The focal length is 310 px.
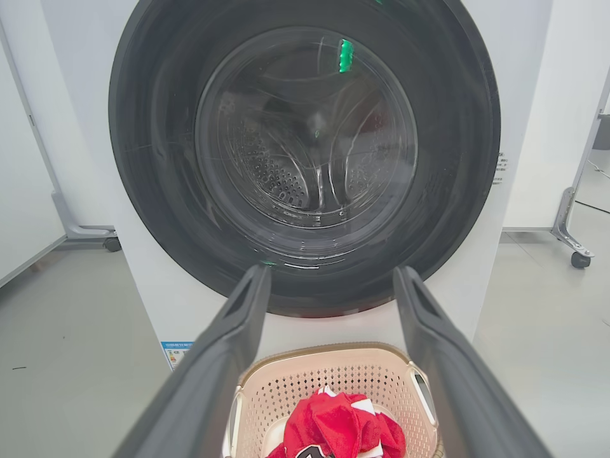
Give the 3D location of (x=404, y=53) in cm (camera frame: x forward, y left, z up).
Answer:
(34.6, -11.1, 19.6)

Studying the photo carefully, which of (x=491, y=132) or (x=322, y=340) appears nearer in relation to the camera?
(x=491, y=132)

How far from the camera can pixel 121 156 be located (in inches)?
16.24

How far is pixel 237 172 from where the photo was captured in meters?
0.469

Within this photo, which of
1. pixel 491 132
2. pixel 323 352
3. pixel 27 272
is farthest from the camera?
pixel 27 272

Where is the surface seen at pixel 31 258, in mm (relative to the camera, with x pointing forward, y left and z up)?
(952, 784, -86)

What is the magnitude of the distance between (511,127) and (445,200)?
0.119 meters

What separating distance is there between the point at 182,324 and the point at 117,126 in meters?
0.321

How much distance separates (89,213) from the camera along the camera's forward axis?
3.461 feet

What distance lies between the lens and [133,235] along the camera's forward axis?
475 mm

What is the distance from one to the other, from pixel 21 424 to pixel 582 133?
60.05 inches

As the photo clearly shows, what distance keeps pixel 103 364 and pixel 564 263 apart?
4.082 ft

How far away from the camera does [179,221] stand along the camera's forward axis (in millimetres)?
445

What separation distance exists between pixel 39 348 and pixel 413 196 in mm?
794

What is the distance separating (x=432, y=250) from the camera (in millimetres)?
410

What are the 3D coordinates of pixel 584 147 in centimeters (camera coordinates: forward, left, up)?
(91.1, -89.8, 26.4)

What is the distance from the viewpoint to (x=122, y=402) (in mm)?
536

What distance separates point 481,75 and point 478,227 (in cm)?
19.8

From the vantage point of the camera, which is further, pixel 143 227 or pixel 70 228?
pixel 70 228

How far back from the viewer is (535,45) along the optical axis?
32.7 cm

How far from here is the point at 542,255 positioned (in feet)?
3.088

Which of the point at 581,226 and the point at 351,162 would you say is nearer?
the point at 351,162

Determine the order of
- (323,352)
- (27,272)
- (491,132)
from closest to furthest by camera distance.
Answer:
1. (491,132)
2. (323,352)
3. (27,272)
